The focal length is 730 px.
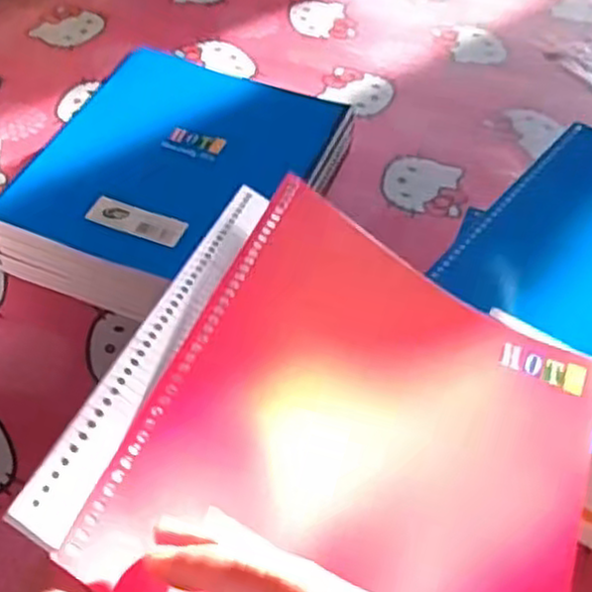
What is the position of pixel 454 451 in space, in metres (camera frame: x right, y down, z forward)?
(0.073, 0.075, 0.349)

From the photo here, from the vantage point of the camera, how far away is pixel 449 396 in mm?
372

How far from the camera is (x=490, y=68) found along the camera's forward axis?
0.850 m

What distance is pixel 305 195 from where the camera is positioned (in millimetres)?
399

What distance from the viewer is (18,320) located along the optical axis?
535 millimetres

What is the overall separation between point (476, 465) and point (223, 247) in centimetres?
15.9

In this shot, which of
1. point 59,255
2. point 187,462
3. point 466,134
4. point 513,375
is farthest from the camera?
point 466,134

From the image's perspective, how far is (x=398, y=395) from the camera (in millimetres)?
357

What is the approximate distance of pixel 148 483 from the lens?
0.836 ft

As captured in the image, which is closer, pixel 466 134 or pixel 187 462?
pixel 187 462

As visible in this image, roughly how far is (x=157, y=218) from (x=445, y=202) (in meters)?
0.271

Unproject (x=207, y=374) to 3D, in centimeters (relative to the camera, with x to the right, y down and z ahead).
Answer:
(-3.7, 3.3, 29.5)

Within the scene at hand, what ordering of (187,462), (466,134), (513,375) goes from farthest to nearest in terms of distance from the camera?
(466,134), (513,375), (187,462)

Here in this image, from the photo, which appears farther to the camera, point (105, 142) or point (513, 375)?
point (105, 142)

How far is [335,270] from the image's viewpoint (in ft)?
1.260

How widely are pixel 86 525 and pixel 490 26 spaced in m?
0.819

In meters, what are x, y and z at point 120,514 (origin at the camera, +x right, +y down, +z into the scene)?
(-0.062, 0.077, 0.242)

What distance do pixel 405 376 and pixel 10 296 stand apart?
331 millimetres

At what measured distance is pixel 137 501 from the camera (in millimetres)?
249

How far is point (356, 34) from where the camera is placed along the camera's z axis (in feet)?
2.859

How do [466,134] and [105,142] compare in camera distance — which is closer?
[105,142]

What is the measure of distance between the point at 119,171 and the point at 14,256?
0.342ft

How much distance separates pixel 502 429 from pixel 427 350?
53mm
